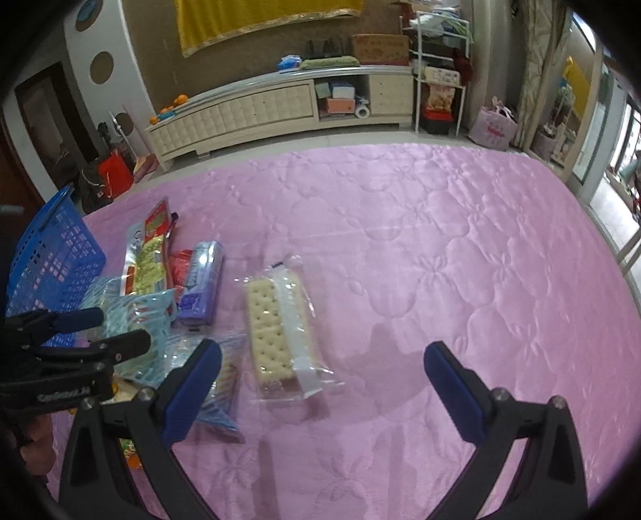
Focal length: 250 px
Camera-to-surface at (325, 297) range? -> 7.3 inches
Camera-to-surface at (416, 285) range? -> 7.2 inches
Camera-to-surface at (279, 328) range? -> 6.6 inches
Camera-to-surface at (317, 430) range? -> 5.1 inches
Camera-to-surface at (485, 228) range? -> 8.2 inches
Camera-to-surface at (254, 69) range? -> 44.9 inches
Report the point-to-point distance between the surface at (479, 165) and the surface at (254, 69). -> 62.6 inches
